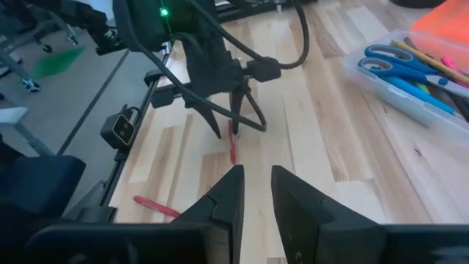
### Q: fingertip offset to the pink pen at (447, 61) in gripper frame? Reply in plain English.
29 cm right, 3 cm up and 25 cm forward, gripper frame.

### If the gripper were to line up with the red pen at (145, 202), would it shift left or right? Reply in plain English.
Hmm, left.

### From this vantage point, how far off is the red pen at (145, 202)? Reply in plain English.
The depth is 33 cm.

### How big a vertical shift, in the tool frame, aims the gripper at the red pen at (145, 202)? Reply in plain English.
Jog 15 cm down.

